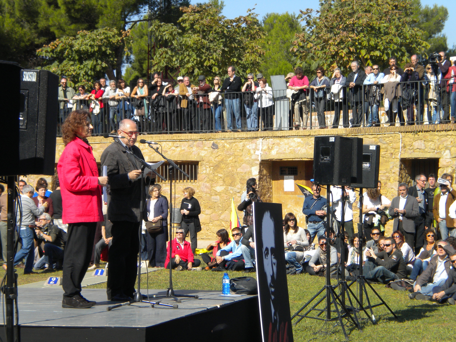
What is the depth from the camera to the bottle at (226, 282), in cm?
1340.0
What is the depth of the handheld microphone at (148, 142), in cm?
1240.0
